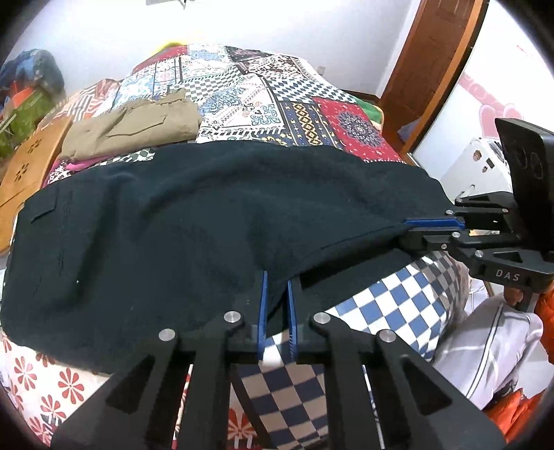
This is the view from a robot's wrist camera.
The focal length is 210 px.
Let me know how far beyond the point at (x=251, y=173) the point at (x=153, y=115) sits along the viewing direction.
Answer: ~102 mm
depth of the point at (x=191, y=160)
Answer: ~216 mm
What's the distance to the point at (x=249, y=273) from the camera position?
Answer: ~143 mm
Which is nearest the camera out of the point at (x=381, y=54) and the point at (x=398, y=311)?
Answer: the point at (x=398, y=311)
